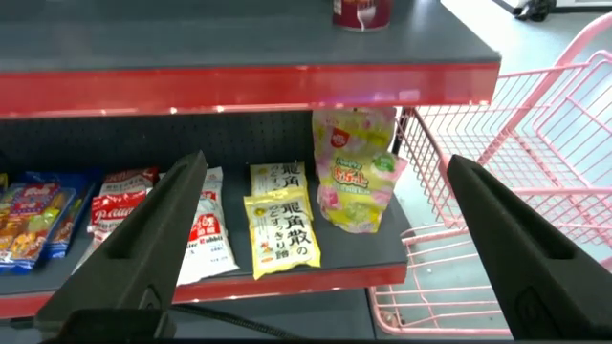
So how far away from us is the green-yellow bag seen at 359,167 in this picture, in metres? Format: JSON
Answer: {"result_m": 0.544}
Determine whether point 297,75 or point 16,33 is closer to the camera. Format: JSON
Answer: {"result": "point 297,75"}
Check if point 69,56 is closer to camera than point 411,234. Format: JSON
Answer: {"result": true}
